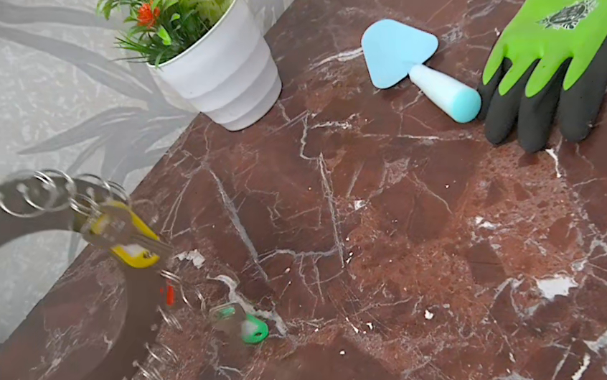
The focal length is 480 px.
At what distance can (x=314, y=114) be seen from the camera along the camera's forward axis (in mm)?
534

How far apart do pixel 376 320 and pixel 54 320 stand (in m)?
0.421

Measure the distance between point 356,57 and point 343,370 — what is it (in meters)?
0.351

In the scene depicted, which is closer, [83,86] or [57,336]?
[57,336]

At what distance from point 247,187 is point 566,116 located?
0.315 meters

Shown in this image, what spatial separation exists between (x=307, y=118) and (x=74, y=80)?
0.355m

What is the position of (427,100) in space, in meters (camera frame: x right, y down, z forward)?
(0.115, -0.076, 0.443)

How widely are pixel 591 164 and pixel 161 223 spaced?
17.69 inches

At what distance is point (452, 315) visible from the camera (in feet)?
0.979

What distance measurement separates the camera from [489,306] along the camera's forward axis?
11.34 inches

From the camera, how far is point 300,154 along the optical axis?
0.503 metres

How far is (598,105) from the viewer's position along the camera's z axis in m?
0.321

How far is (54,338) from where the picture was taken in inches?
21.77

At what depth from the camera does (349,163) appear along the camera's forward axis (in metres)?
0.449

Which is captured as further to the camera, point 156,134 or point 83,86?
point 156,134

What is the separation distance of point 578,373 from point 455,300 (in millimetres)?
82

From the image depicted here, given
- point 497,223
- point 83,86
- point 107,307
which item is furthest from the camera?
point 83,86

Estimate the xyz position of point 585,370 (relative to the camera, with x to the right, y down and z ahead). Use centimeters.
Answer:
(14.6, 8.8, 23.7)

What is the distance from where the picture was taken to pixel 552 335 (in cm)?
25.7

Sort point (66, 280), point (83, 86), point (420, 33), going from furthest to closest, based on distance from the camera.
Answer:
1. point (83, 86)
2. point (66, 280)
3. point (420, 33)

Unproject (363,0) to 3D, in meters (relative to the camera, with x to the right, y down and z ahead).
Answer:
(0.080, -0.230, 0.638)

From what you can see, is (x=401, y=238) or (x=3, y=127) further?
(x=3, y=127)

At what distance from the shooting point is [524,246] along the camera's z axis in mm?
299
